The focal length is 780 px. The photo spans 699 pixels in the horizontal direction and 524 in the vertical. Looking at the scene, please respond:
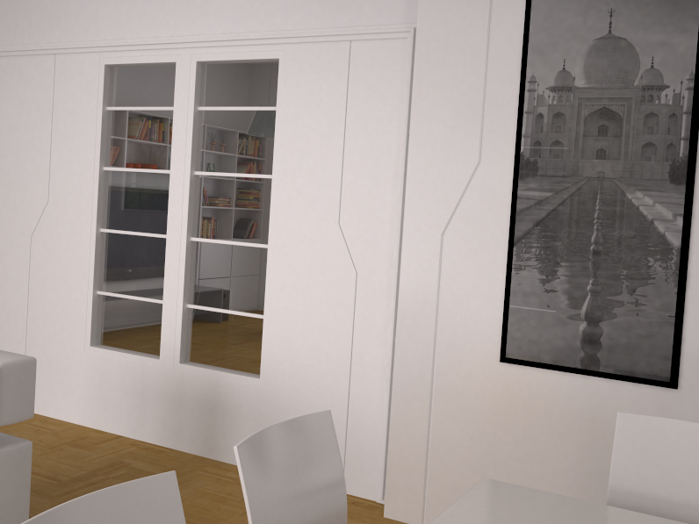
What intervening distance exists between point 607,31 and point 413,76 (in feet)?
3.36

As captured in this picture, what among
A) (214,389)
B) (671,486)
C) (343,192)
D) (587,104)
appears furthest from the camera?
(214,389)

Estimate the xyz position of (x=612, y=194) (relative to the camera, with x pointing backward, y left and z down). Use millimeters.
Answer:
(-3366, -1152, -296)

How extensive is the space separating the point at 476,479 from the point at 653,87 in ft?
6.47

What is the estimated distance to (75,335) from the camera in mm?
5254

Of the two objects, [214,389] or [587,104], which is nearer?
[587,104]

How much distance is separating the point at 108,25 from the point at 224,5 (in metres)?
0.93

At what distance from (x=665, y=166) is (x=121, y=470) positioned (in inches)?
129

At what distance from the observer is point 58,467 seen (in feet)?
14.6

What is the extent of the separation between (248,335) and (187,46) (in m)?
1.78

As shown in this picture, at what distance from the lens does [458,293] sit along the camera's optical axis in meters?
3.75

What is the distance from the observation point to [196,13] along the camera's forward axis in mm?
4685

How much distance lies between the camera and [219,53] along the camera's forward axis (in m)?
4.61

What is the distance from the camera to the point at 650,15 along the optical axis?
3263 millimetres

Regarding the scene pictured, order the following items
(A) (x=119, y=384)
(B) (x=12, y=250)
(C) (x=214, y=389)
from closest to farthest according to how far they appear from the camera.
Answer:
(C) (x=214, y=389) → (A) (x=119, y=384) → (B) (x=12, y=250)

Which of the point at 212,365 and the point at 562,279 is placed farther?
the point at 212,365

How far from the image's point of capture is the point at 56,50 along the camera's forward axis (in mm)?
5243

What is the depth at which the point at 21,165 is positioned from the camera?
17.9 feet

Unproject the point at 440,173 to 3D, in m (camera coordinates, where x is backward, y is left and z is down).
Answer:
(-3.77, -0.44, -0.43)

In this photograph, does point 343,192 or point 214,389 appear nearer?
point 343,192

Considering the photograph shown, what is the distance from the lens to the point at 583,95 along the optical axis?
3411mm

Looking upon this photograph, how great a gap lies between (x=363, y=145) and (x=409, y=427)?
1494 mm

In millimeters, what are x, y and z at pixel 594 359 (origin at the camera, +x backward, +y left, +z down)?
(-3427, -1088, 432)
